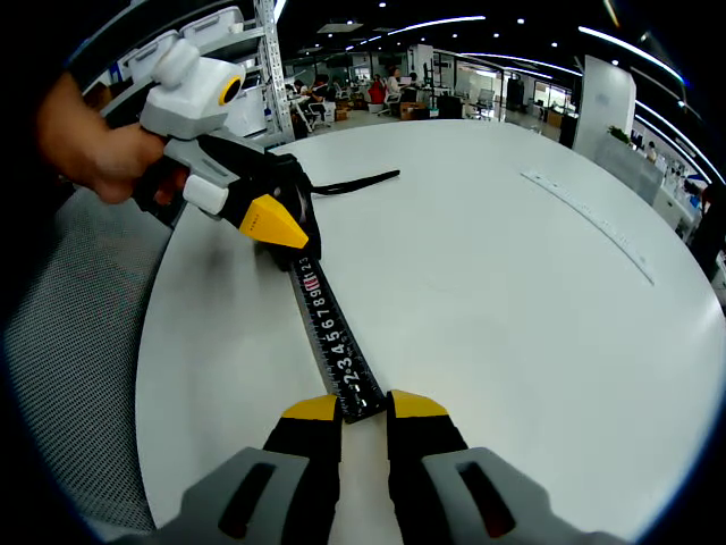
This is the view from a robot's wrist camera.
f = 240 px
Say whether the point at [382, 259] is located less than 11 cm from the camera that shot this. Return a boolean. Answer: false
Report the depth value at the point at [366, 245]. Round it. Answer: about 21 cm
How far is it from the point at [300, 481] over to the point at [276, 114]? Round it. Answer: about 126 cm
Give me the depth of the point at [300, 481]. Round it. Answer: about 4 cm
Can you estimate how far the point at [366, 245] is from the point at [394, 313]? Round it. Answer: about 8 cm
